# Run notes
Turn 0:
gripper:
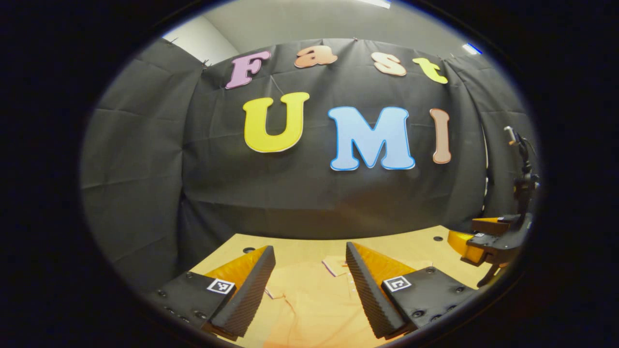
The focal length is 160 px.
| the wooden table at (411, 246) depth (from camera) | 51.5 centimetres. |
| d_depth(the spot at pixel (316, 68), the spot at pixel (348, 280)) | 32.6 centimetres. |
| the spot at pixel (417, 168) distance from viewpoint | 65.6 centimetres. |
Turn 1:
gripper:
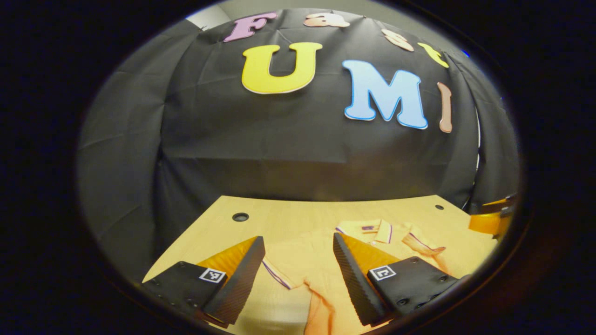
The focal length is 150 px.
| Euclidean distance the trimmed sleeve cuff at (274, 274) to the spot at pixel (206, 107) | 74.6 centimetres. |
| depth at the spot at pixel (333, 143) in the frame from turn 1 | 54.4 centimetres. |
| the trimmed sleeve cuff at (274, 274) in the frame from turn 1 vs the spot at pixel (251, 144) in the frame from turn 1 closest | The trimmed sleeve cuff at (274, 274) in the frame from turn 1. |
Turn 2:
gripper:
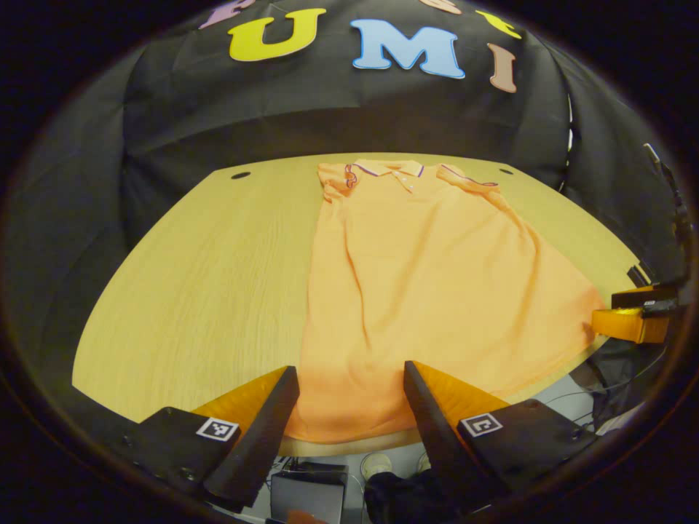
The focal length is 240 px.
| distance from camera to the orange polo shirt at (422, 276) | 24.1 centimetres. |
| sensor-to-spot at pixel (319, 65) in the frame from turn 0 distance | 70.0 centimetres. |
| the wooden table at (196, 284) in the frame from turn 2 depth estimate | 23.4 centimetres. |
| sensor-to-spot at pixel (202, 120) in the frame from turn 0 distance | 77.2 centimetres. |
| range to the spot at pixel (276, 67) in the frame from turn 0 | 72.7 centimetres. |
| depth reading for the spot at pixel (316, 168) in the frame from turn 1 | 56.3 centimetres. |
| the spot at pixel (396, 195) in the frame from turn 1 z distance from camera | 60.5 centimetres. |
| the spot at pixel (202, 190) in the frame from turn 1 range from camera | 60.9 centimetres. |
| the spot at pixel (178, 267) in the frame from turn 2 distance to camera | 25.7 centimetres. |
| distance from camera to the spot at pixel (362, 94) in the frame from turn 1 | 49.5 centimetres. |
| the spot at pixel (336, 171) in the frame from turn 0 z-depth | 69.0 centimetres. |
